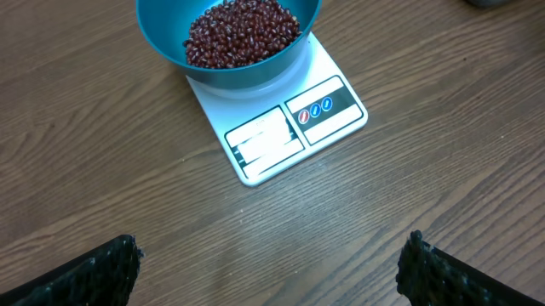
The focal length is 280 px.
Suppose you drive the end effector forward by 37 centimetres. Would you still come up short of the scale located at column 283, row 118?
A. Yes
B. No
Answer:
B
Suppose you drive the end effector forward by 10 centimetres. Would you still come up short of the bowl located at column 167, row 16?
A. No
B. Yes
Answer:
B
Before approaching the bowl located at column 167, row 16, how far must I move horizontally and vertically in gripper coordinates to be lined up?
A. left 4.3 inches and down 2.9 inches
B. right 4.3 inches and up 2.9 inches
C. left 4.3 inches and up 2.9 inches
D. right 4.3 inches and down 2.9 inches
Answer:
C
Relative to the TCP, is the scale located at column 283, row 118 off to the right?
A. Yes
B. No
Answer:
A
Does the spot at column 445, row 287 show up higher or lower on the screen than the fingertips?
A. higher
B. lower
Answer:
B
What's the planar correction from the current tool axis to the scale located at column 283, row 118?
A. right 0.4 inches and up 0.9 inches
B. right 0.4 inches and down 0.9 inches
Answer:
B
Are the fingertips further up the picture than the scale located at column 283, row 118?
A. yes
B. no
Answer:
B
